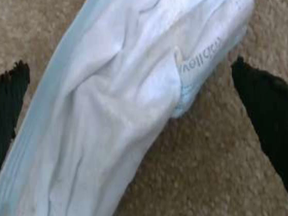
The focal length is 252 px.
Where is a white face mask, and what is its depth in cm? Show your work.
Pixel: (121, 104)
Opposite edges: (61, 39), (171, 118)
Span in the image = sqrt((171 - 61)**2 + (118 - 39)**2) = 135 px
Actual span ~ 6.4 cm
Depth = focal length * actual span / span in the image = 252 * 6.4 / 135 = 11.9 cm
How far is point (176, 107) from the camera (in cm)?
12.0
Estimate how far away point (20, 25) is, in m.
0.159
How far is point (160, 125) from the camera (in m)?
0.117
